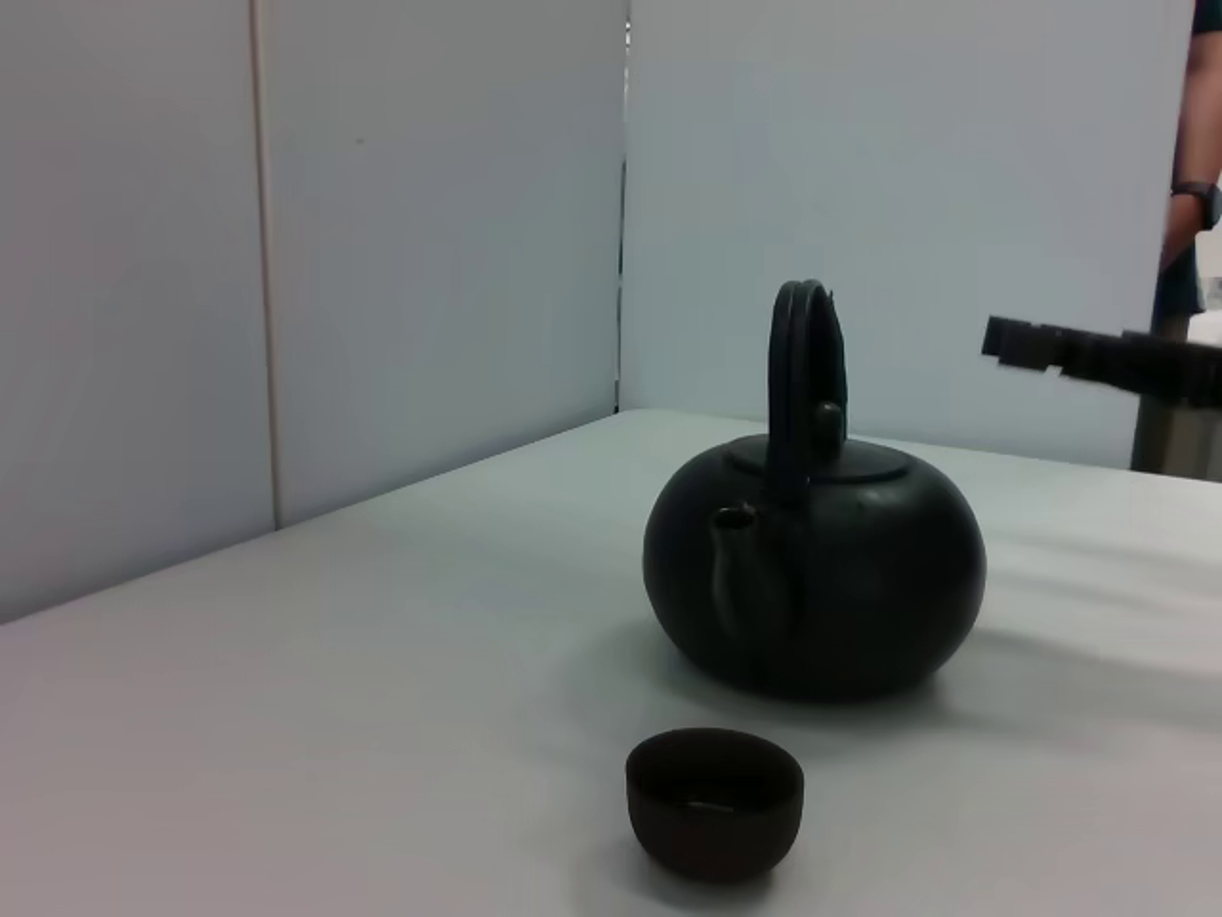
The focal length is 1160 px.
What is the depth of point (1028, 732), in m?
0.43
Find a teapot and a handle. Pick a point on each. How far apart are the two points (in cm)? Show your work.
Teapot: pixel (816, 554), depth ≈ 41.2 cm
Handle: pixel (808, 390), depth ≈ 42.5 cm
Offset across the image ≈ 5.9 cm
Depth offset = 42.5 − 41.2 = 1.3 cm
Total distance = √(offset across the image² + depth offset²) = √(5.9² + 1.3²) = 6.0 cm
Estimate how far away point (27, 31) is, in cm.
48.6
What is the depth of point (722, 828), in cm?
31.6
